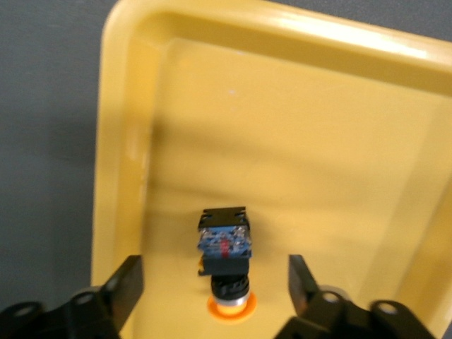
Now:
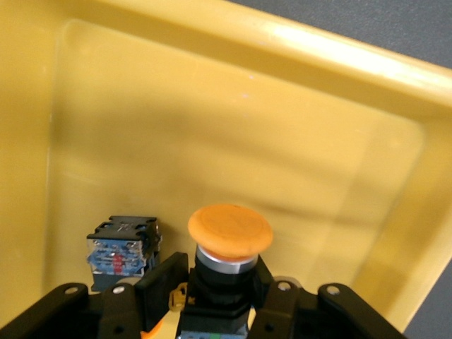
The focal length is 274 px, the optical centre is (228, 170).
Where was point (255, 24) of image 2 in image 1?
[347, 33]
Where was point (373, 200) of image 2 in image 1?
[434, 173]
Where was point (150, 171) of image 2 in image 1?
[239, 166]
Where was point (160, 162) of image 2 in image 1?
[249, 157]
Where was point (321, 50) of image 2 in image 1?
[403, 50]
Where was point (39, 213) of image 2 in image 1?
[139, 213]
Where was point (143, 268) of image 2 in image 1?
[248, 249]
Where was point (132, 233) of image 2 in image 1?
[234, 220]
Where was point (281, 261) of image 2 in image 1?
[355, 235]
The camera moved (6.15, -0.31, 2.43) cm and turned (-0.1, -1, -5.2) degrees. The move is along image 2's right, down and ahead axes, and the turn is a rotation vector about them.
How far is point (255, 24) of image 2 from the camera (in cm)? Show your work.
Match in image 1: (347, 33)
Lens distortion: small
Corrected for the turn = (347, 33) rotated by (0.1, 1, 5.2) degrees = (365, 43)
Shift in x = 365 - 255 = 110 px
Pixels from centre = 365 - 228 = 137 px
Depth = (focal length * move right - pixels from centre * move ahead) / shift = (274 * 6.15 - 137 * 2.43) / 110 = (1685.1 - 332.91) / 110 = 1352.19 / 110 = 12.3 cm
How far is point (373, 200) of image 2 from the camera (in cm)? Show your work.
Match in image 1: (434, 173)
Lens distortion: small
Corrected for the turn = (434, 173) rotated by (0.1, 1, 5.2) degrees = (440, 192)
Shift in x = 440 - 373 = 67 px
Pixels from centre = 440 - 228 = 212 px
Depth = (focal length * move right - pixels from centre * move ahead) / shift = (274 * 6.15 - 212 * 2.43) / 67 = (1685.1 - 515.16) / 67 = 1169.94 / 67 = 17.5 cm
